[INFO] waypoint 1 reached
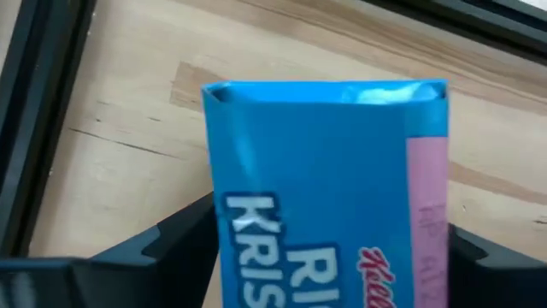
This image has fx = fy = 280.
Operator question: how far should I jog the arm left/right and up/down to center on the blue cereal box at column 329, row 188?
0.2 centimeters to the right; 2.8 centimeters up
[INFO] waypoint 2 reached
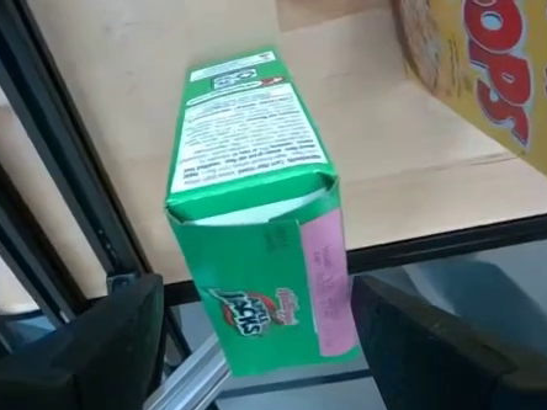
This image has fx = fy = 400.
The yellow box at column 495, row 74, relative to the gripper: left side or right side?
Right
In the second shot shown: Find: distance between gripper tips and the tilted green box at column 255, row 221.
2.5 centimeters
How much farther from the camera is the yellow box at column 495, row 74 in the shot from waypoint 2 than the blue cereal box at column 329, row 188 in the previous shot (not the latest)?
6.3 centimeters
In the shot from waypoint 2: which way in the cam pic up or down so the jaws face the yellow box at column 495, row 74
Up
